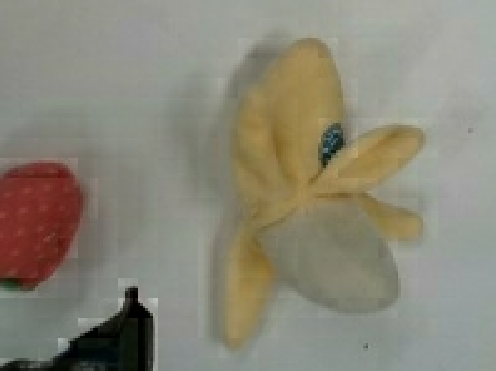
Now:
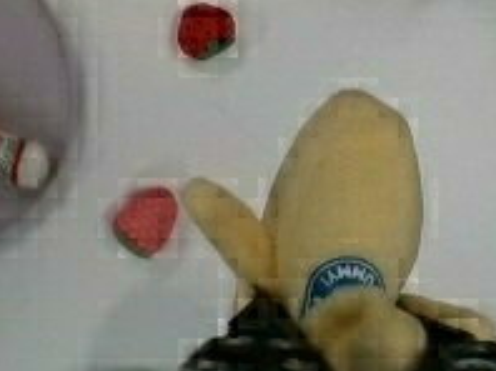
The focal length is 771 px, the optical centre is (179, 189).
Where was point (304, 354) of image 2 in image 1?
on the gripper
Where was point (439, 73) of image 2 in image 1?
out of view
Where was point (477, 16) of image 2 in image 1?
out of view
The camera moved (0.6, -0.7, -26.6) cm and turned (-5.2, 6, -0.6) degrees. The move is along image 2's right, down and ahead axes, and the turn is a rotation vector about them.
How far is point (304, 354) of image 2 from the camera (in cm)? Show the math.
Same point in image 1: it moves with the camera, so can't triangulate
Estimated depth ≈ 13.1 cm
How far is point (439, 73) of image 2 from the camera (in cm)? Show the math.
Same point in image 1: out of view, so can't triangulate
Estimated depth ≈ 61.5 cm
